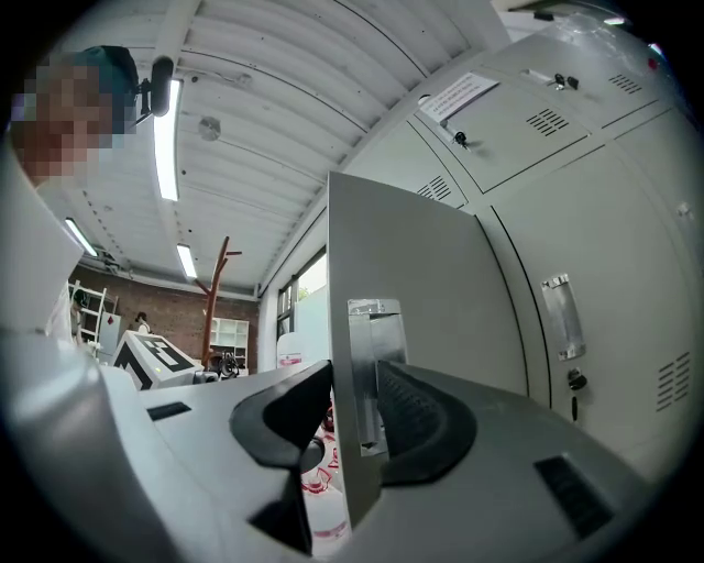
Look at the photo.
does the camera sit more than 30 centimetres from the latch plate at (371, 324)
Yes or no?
no

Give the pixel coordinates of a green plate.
not in this picture

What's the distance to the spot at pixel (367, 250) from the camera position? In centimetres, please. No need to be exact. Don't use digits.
thirteen centimetres

